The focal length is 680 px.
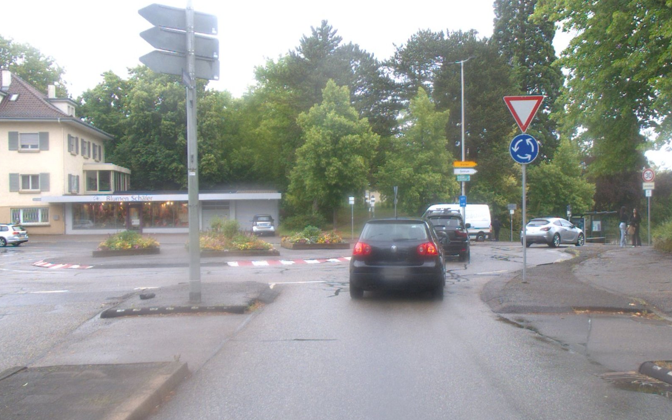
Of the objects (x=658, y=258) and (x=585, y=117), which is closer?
(x=658, y=258)

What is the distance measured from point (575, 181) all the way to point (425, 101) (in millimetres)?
16829

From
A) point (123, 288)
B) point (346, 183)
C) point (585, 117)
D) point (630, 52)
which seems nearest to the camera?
point (123, 288)

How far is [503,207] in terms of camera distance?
57.7m

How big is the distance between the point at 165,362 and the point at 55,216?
176 ft

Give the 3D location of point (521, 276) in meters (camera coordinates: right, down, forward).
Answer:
(4.10, 1.40, 14.94)

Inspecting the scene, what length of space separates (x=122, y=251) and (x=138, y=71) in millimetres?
52196

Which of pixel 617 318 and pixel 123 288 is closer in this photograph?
pixel 617 318

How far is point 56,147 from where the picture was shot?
56179mm

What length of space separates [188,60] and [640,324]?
26.2 feet

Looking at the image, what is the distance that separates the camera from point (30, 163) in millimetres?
55963

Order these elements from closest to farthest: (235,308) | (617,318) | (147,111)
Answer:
(617,318)
(235,308)
(147,111)

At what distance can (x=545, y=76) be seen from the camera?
68.4m

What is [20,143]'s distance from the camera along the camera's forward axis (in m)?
55.9

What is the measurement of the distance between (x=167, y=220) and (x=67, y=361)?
169 ft

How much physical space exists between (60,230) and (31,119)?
871 centimetres

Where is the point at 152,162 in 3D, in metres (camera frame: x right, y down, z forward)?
(-18.64, -4.56, 69.92)

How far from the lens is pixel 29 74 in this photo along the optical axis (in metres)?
72.6

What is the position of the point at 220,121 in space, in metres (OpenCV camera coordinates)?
(-12.50, -9.16, 74.43)

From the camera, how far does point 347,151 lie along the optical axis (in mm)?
48648

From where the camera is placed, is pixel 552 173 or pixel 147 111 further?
pixel 147 111

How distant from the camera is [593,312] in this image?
10567 mm

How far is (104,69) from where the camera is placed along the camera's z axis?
248 feet
